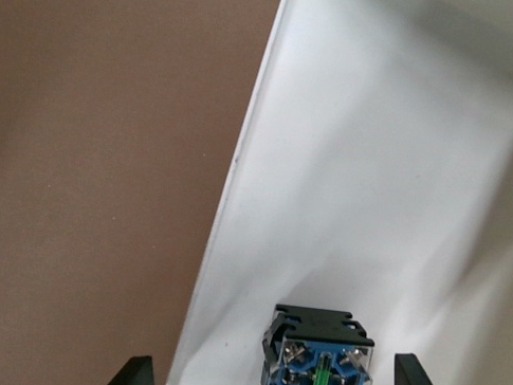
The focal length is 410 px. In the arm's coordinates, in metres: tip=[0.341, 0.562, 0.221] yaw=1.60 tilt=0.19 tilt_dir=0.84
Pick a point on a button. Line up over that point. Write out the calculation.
Button: pixel (316, 378)
Spot straight below the gripper: (273, 361)
Error right in the picture ≈ 0.013 m
Error up in the picture ≈ 0.007 m, after correcting for the viewing angle (in raw pixels, the point is below the landing spot)
Picture right, in the arm's axes = (cos(yaw), sin(yaw)) = (cos(1.60), sin(1.60)) = (-0.029, 1.000)
Picture up, in the arm's axes = (-sin(yaw), cos(yaw)) = (-1.000, -0.029)
Move = error right · picture right + error up · picture up = 0.013 · (-0.029, 1.000) + 0.007 · (-1.000, -0.029) = (-0.007, 0.013) m
New position = tip + move = (0.341, 0.562) + (-0.007, 0.013) = (0.334, 0.575) m
Length of the move = √((-0.007)² + 0.013²) = 0.015 m
Lined up before moving (within 0.02 m)? 0.015 < 0.02, so yes
